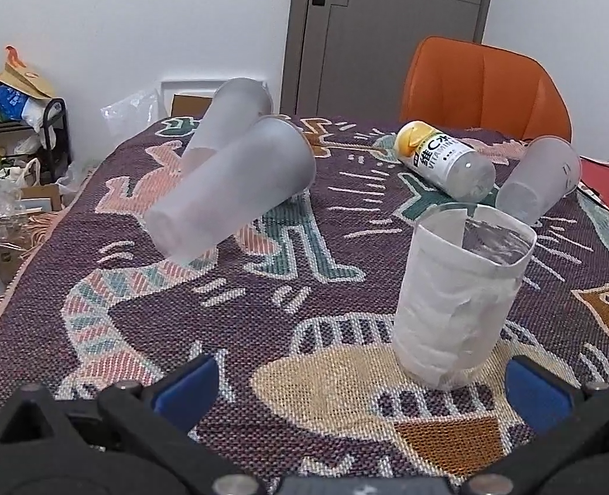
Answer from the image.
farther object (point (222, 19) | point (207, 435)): point (222, 19)
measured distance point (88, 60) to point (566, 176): 186.3 cm
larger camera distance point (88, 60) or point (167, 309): point (88, 60)
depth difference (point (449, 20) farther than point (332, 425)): 146.0 cm
